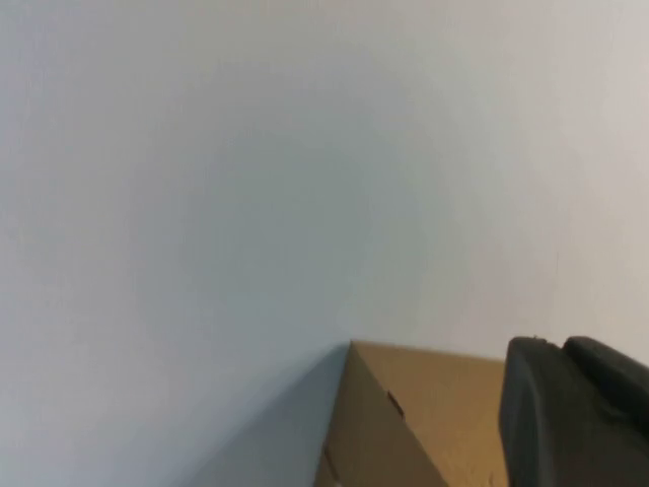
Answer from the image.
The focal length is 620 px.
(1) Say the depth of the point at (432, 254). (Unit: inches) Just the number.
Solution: 26
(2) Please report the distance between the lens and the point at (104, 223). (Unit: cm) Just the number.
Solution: 56
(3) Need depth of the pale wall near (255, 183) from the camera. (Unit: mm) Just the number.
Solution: 582
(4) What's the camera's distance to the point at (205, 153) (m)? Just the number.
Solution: 0.56
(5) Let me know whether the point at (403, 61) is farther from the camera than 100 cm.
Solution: No
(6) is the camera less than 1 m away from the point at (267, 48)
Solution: Yes
